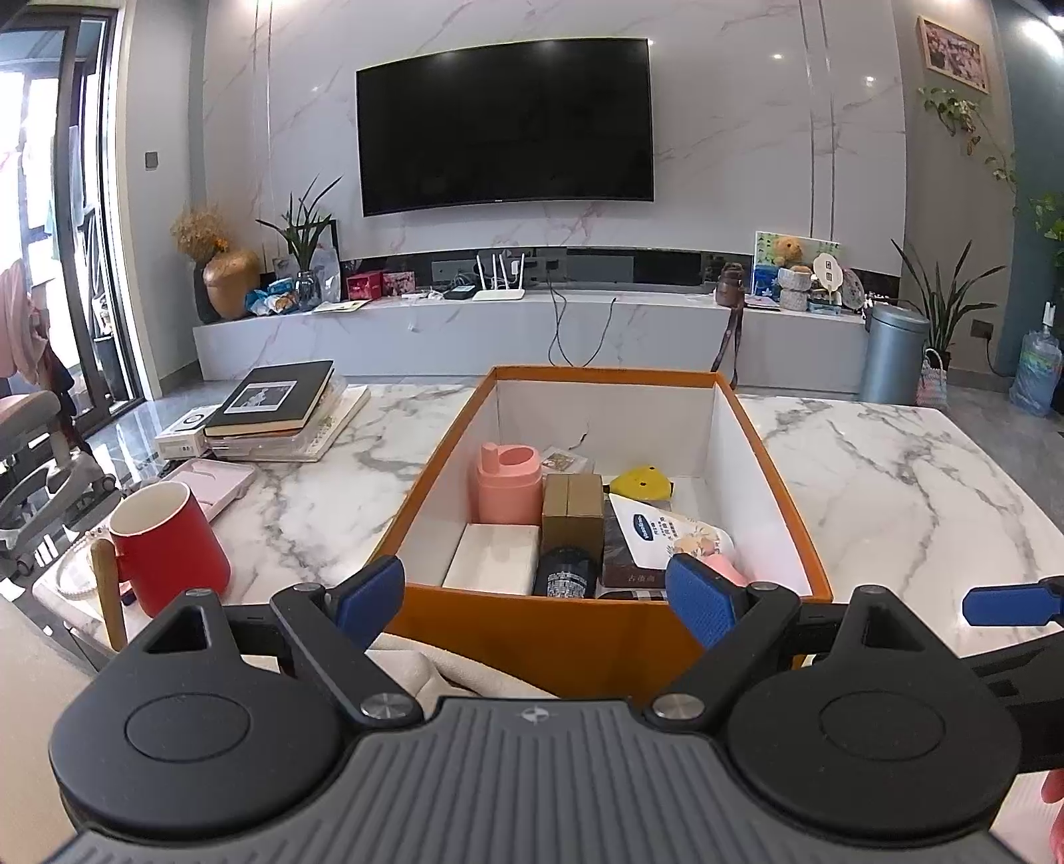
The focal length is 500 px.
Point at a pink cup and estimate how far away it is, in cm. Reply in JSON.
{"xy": [508, 481], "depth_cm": 37.1}
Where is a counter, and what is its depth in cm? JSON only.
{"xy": [897, 465], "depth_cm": 48.8}
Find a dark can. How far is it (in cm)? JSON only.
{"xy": [564, 571], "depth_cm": 33.1}
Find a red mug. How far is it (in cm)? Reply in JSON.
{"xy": [166, 547], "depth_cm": 28.5}
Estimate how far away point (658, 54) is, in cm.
146.6
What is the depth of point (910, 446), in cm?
53.1
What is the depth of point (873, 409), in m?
0.633
